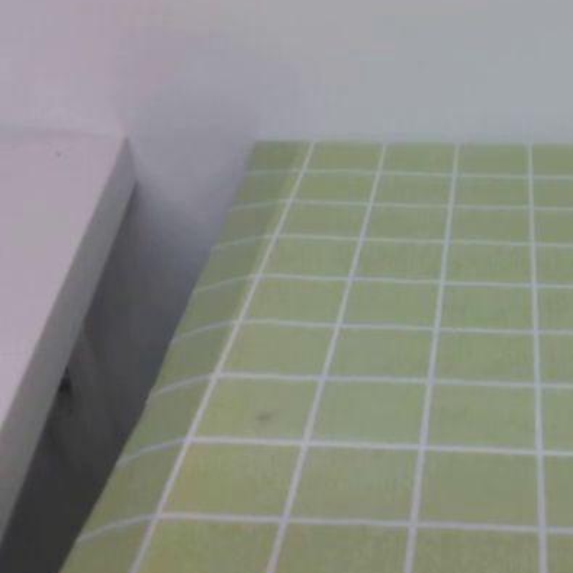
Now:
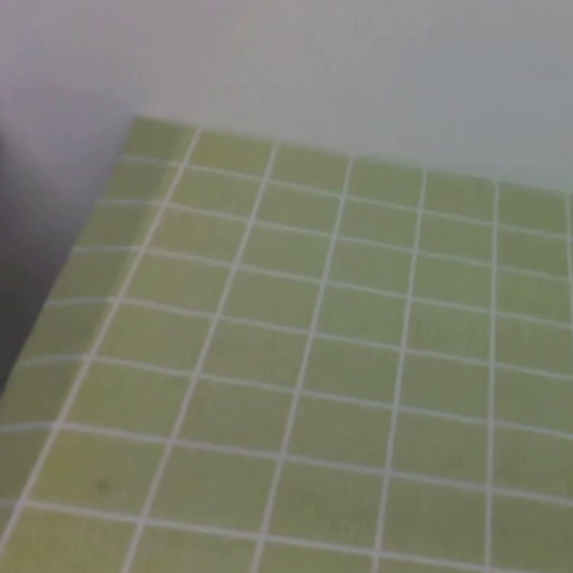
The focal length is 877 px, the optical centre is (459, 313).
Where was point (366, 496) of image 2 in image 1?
[518, 407]
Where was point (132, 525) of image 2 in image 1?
[295, 447]
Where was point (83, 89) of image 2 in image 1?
[205, 122]
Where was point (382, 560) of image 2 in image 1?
[544, 457]
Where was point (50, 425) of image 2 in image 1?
[208, 377]
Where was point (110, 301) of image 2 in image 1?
[250, 279]
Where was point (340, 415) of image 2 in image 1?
[480, 344]
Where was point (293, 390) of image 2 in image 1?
[431, 329]
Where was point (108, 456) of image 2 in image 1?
[264, 395]
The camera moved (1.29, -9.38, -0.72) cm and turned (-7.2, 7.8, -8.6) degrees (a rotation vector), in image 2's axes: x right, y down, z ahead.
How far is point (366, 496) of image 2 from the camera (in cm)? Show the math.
Match in image 1: (518, 407)
Lens distortion: small
Corrected for the turn = (518, 407) rotated by (7.2, -7.8, 8.6) degrees = (392, 295)
Parallax in y = 295 − 496 = -201 px
Pixels from centre = 295 − 313 = -18 px
Depth = (focal length × move down − pixels from centre × move ahead) / parallax = (877 × (-9.38) − (-18) × (-0.72)) / (-201) = (-8226.26 − 12.96) / (-201) = -8239.22 / (-201) = 41.0 cm
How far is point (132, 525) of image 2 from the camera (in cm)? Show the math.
Match in image 1: (295, 447)
Lens distortion: small
Corrected for the turn = (295, 447) rotated by (7.2, -7.8, 8.6) degrees = (159, 303)
Parallax in y = 303 − 525 = -222 px
Pixels from centre = 303 − 313 = -10 px
Depth = (focal length × move down − pixels from centre × move ahead) / parallax = (877 × (-9.38) − (-10) × (-0.72)) / (-222) = (-8226.26 − 7.2) / (-222) = -8233.46 / (-222) = 37.1 cm
